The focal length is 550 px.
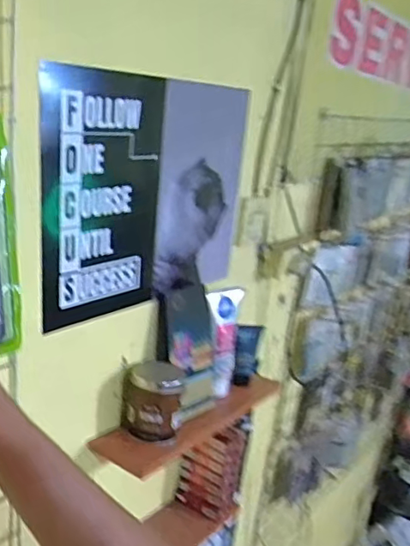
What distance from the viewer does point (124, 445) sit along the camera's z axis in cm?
73.7

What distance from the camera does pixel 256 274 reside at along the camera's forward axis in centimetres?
105.4

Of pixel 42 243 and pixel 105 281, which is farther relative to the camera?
pixel 105 281

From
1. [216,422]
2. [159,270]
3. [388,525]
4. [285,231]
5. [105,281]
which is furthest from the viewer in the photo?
[388,525]

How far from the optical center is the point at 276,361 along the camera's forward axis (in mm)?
1192

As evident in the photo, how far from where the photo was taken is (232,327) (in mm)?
924

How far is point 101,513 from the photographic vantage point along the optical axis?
0.31 m

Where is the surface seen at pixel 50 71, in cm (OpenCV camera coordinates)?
(-16.0, -20.4, 56.7)

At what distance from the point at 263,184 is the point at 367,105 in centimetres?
29.0

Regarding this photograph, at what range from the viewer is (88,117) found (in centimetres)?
61.7

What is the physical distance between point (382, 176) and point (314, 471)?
0.77 meters

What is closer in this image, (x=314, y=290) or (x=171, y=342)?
(x=171, y=342)

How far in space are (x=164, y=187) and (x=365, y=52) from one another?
640 mm

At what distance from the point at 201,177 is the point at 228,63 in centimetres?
17.1

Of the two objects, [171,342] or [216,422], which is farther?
[216,422]

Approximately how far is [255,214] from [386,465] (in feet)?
6.15

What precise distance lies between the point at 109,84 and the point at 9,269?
0.28 meters

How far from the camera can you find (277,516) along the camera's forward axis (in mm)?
1451

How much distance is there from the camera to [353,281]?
1.48 meters

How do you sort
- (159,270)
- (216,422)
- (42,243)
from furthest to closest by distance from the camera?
(216,422), (159,270), (42,243)

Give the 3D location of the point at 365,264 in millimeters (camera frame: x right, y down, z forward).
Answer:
(394, -14, 1490)

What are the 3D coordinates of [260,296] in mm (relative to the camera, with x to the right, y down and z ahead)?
(99, 48, 1081)

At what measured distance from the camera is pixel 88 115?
616mm
